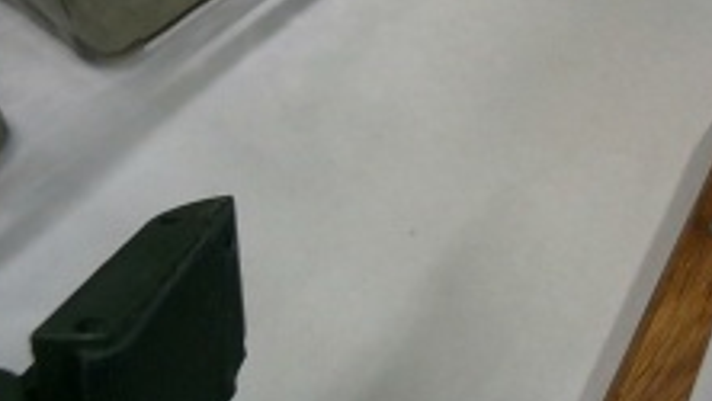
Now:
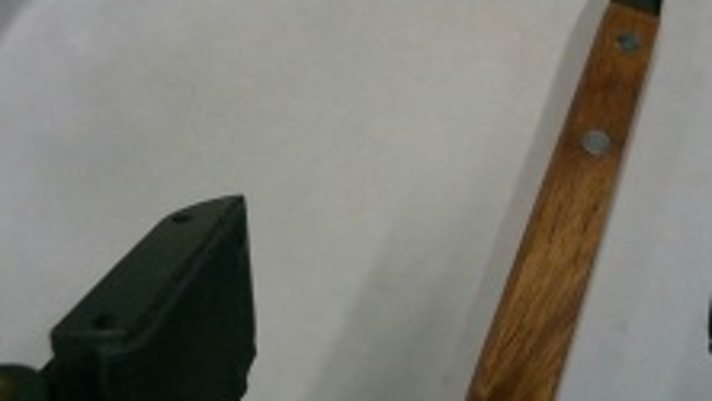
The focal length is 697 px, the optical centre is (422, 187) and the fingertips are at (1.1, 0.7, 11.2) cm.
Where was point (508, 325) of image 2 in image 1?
[640, 361]
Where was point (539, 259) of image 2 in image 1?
[669, 312]
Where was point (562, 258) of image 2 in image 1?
[690, 314]
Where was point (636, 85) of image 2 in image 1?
out of view
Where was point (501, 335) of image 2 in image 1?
[634, 368]
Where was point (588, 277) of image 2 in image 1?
[711, 336]
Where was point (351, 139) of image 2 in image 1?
[505, 195]
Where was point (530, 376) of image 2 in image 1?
out of view
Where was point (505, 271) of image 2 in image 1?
[636, 320]
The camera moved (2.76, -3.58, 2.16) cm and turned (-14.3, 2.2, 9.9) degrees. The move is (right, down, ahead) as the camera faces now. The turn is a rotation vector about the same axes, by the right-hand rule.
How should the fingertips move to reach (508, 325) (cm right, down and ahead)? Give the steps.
In image 1: (640, 361)
Lens distortion: small
Without the rotation = (640, 361) rotated by (14.3, -2.2, -9.9) degrees = (617, 147)
Disparity in y = 147 − 325 = -178 px
Pixels from centre = 147 − 187 = -40 px
Depth = (focal length × move down − pixels from centre × move ahead) ÷ disparity = (697 × (-3.58) − (-40) × 2.16) ÷ (-178) = (-2495.26 − (-86.4)) ÷ (-178) = -2408.86 ÷ (-178) = 13.5 cm
Right of the camera = (x − centre x) × depth ÷ focal length = (508 − 422) × 13.5 ÷ 697 = 1.7 cm
Down from the camera = (y − centre y) × depth ÷ focal length = (325 − 187) × 13.5 ÷ 697 = 2.7 cm
Offset = (right, down, depth) − fingertips = (1.7, 2.7, 13.5) − (1.1, 0.7, 11.2) = (0.6, 2.0, 2.3) cm
Between the fingers? no
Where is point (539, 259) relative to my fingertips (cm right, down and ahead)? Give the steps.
In image 1: (669, 312)
Lens distortion: small
Without the rotation = (669, 312) rotated by (14.3, -2.2, -9.9) degrees = (640, 96)
Disparity in y = 96 − 259 = -163 px
Pixels from centre = 96 − 187 = -91 px
Depth = (focal length × move down − pixels from centre × move ahead) ÷ disparity = (697 × (-3.58) − (-91) × 2.16) ÷ (-163) = (-2495.26 − (-196.56)) ÷ (-163) = -2298.7 ÷ (-163) = 14.1 cm
Right of the camera = (x − centre x) × depth ÷ focal length = (539 − 422) × 14.1 ÷ 697 = 2.4 cm
Down from the camera = (y − centre y) × depth ÷ focal length = (259 − 187) × 14.1 ÷ 697 = 1.5 cm
Offset = (right, down, depth) − fingertips = (2.4, 1.5, 14.1) − (1.1, 0.7, 11.2) = (1.3, 0.8, 2.9) cm
Between the fingers? no
